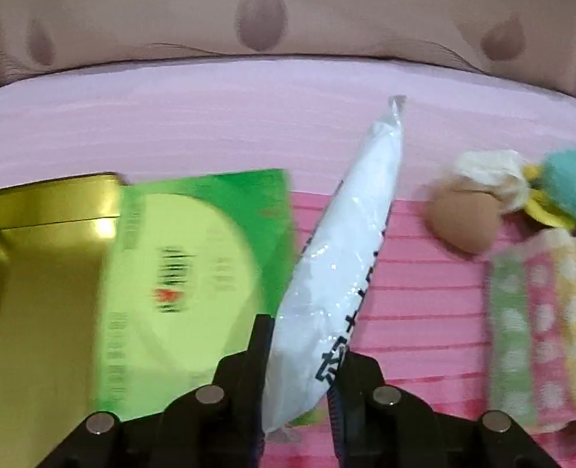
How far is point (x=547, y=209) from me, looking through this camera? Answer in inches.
8.8 in
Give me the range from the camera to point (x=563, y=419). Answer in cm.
13.4 cm
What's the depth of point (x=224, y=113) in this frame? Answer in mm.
323 mm
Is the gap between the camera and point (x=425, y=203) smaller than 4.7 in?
Nope
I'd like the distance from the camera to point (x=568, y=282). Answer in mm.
169 mm
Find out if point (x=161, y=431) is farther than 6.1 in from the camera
Nope
